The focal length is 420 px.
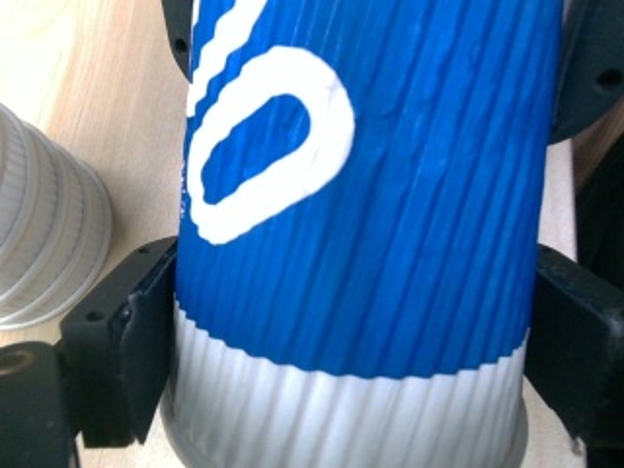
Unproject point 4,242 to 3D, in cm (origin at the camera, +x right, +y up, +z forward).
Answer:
(-9.3, -0.3, 12.4)

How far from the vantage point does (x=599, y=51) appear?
0.06 m

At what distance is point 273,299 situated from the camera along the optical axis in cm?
5.4

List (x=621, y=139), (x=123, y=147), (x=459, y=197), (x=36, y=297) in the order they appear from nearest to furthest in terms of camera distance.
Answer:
(x=459, y=197), (x=36, y=297), (x=123, y=147), (x=621, y=139)

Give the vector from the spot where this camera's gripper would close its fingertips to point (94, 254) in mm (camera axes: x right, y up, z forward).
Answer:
(-93, -1, 52)

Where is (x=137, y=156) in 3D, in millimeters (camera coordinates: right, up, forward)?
(-77, 34, 184)

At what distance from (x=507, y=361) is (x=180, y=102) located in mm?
175

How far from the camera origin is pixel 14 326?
0.16 m

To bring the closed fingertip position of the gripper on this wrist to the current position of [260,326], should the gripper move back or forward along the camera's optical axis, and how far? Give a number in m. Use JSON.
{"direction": "back", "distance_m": 0.058}

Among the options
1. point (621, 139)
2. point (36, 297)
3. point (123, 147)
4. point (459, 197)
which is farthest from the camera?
point (621, 139)

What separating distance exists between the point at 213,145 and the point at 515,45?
0.133 feet

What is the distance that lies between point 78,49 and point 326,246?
0.694 feet

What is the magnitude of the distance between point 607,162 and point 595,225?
0.04 meters

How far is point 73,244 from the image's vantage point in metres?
0.15

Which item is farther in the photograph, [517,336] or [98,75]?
[98,75]

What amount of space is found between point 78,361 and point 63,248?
104 millimetres

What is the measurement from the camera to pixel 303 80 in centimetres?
5.1

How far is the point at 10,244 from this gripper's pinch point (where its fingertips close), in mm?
99

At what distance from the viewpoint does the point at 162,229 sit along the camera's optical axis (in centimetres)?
17.4

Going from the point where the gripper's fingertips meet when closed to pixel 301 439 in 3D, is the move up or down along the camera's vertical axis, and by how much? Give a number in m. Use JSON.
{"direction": "down", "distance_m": 0.019}

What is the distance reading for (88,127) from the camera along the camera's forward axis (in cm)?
19.0

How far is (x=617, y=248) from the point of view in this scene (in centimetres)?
20.4

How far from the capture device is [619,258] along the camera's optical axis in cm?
20.2

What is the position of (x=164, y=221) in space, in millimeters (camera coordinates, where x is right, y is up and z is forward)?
(-62, 5, 175)

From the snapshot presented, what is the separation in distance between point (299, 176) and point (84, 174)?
148mm

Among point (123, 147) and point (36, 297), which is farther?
point (123, 147)

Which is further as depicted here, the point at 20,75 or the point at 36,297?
the point at 20,75
